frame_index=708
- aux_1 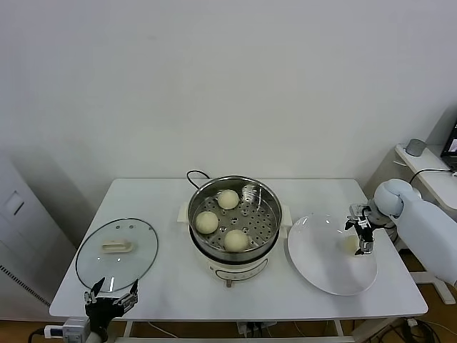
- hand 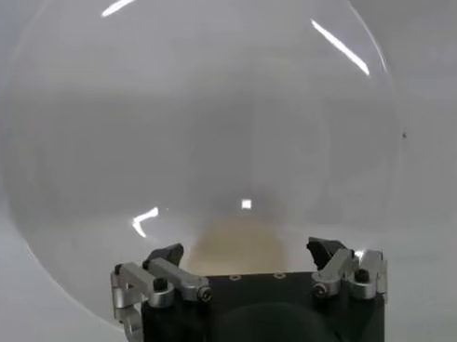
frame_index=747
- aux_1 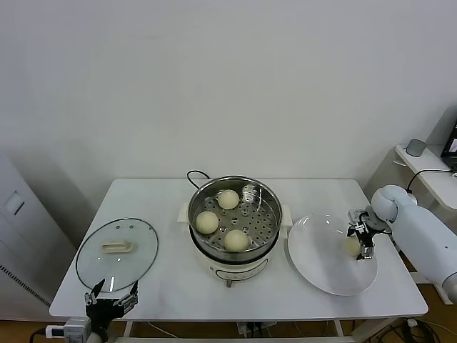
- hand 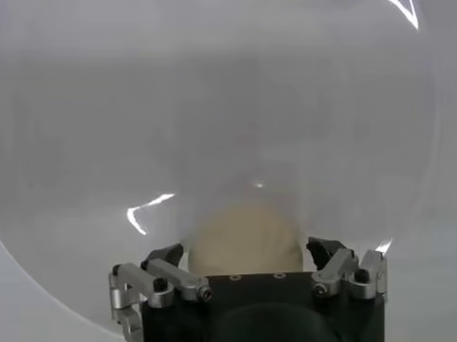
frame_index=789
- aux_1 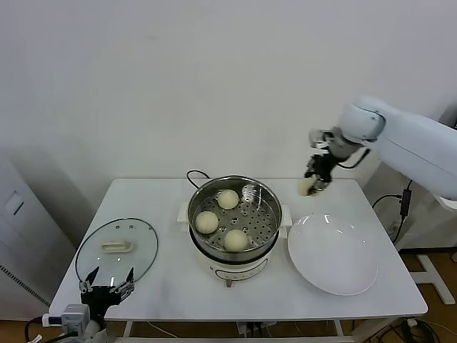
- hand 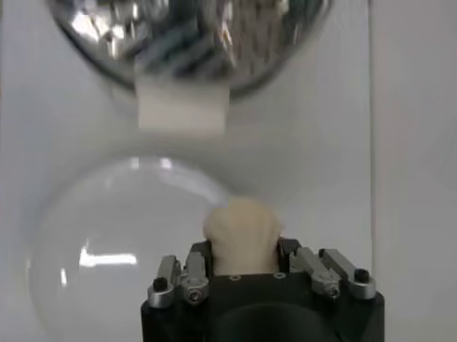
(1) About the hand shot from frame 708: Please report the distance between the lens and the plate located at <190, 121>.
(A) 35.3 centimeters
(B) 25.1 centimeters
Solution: B
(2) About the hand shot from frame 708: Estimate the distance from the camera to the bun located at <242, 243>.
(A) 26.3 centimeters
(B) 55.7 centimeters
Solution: A
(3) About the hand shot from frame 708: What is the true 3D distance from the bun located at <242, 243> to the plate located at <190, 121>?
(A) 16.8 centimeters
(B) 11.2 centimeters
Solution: B
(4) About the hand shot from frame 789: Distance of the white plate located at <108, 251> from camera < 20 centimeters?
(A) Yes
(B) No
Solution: B
